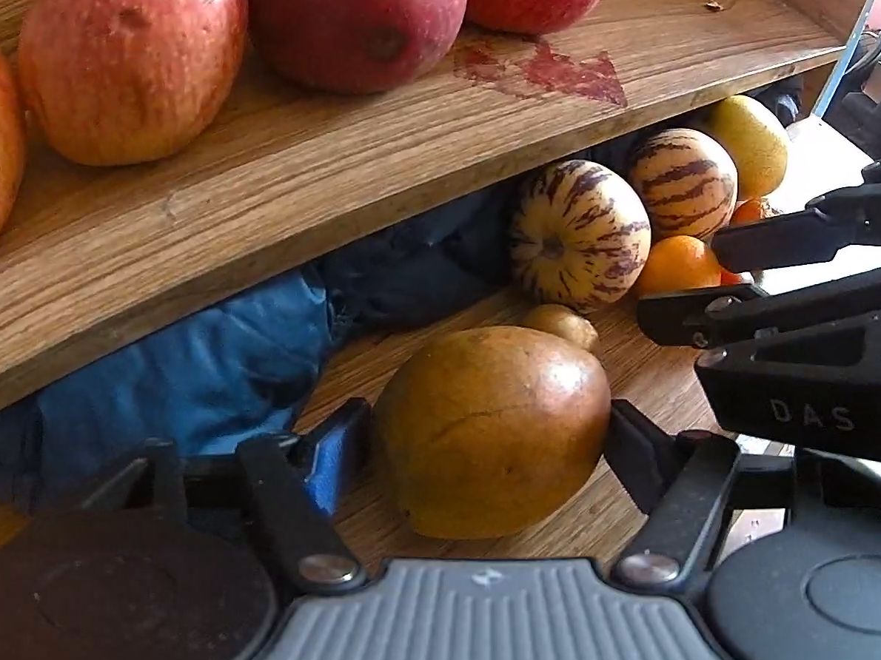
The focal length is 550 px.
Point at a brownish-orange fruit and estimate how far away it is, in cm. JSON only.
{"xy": [490, 426], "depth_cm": 11.2}
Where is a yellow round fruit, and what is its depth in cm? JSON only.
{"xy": [741, 122], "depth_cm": 23.0}
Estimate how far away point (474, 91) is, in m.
0.17
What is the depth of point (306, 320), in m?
0.14
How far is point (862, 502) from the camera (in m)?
0.07
